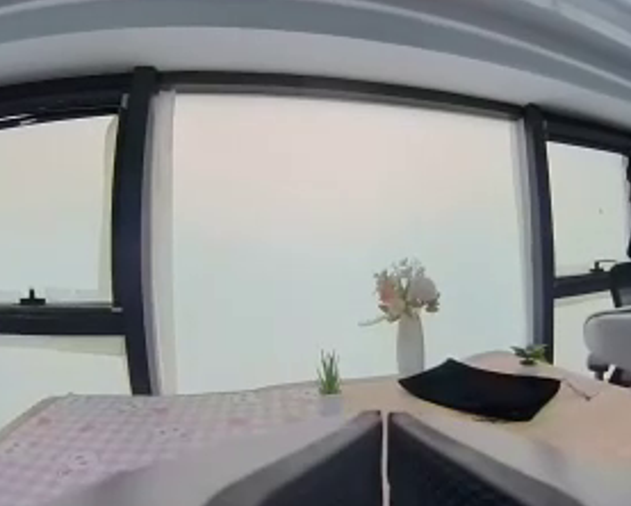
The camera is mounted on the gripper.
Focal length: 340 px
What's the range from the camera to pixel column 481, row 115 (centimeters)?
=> 139.3 cm
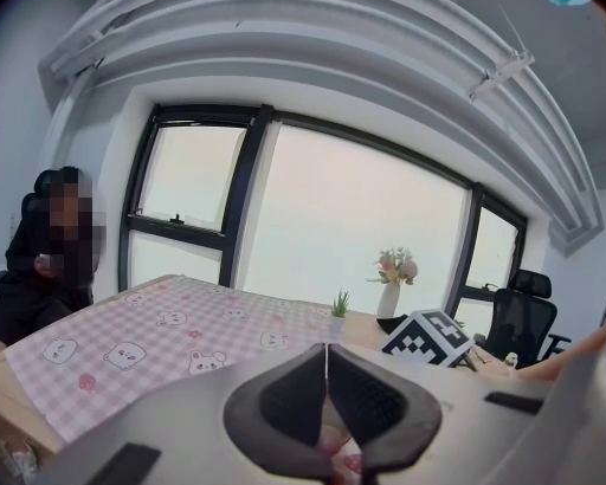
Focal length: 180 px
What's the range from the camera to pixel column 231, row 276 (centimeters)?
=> 106.5 cm
